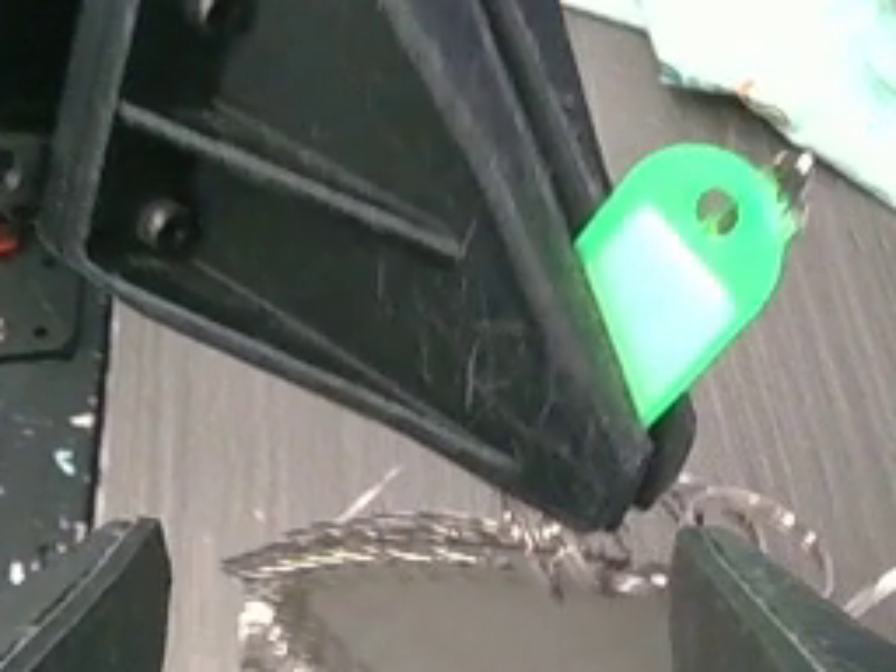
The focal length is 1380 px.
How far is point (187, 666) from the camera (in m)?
0.531
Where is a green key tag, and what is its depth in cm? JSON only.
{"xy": [684, 243], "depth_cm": 15.6}
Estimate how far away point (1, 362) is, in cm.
61.5
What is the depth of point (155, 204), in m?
0.184
